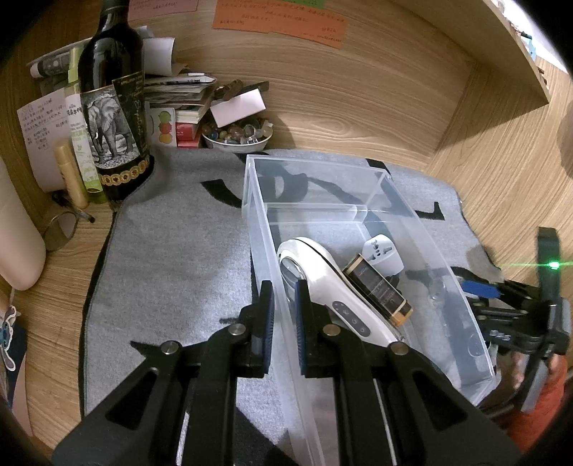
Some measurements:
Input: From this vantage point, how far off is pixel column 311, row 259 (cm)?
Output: 16.8 cm.
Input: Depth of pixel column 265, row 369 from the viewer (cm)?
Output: 6.6 cm.
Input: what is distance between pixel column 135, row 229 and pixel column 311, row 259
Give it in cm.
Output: 18.1 cm.
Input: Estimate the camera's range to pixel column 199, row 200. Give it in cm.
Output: 23.5 cm.
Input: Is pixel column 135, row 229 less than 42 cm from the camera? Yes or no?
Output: Yes.
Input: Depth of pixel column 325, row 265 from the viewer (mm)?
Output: 167 mm.
